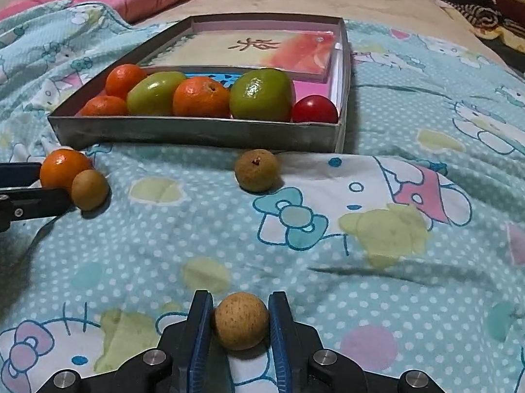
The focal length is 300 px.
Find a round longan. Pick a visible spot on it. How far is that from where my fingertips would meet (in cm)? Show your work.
Where the fingertips would meet: at (245, 305), depth ≈ 12.9 cm
Round longan: at (242, 322), depth ≈ 10.4 cm
Ahead = object depth - fingertip depth = 10.4 - 12.9 = -2.5 cm
Right of the fingertips ≈ -0.2 cm
Down from the fingertips ≈ -0.1 cm
Total distance = √(ahead² + right² + down²) = √((-2.5)² + (-0.2)² + (-0.1)²) = 2.5 cm
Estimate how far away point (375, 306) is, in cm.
11.2
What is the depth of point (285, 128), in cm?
15.3
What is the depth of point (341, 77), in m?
0.23
